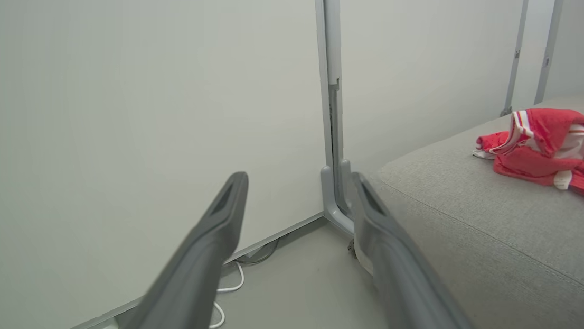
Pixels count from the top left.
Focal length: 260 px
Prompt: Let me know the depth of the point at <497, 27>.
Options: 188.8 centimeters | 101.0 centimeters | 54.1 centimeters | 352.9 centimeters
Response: 101.0 centimeters

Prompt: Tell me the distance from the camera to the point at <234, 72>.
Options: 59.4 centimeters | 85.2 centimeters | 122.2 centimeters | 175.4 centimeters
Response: 59.4 centimeters

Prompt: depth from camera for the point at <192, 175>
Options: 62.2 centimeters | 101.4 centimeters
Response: 62.2 centimeters

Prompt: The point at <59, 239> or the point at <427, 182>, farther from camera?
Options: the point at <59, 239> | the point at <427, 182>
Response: the point at <59, 239>

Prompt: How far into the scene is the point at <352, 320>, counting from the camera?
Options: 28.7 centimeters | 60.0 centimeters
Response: 60.0 centimeters

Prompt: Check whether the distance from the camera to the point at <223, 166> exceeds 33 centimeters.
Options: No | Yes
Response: Yes

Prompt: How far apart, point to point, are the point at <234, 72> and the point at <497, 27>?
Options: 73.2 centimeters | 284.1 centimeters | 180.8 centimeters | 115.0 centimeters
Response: 115.0 centimeters

